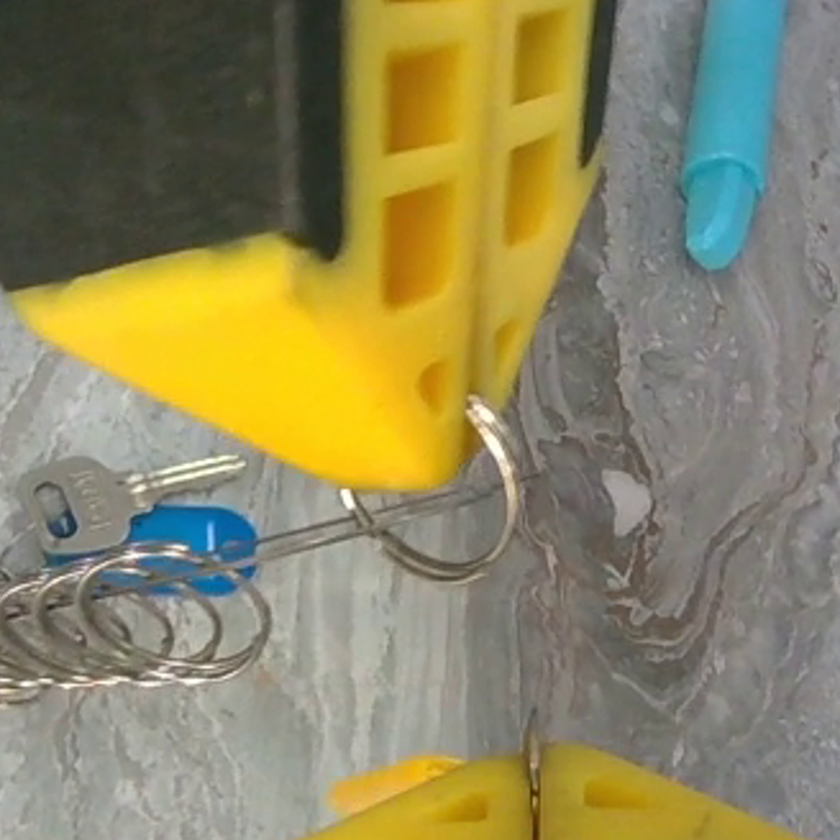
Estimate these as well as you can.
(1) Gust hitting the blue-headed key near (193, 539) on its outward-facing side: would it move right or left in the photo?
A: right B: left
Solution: A
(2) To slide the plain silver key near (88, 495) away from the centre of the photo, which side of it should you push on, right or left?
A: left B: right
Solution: B
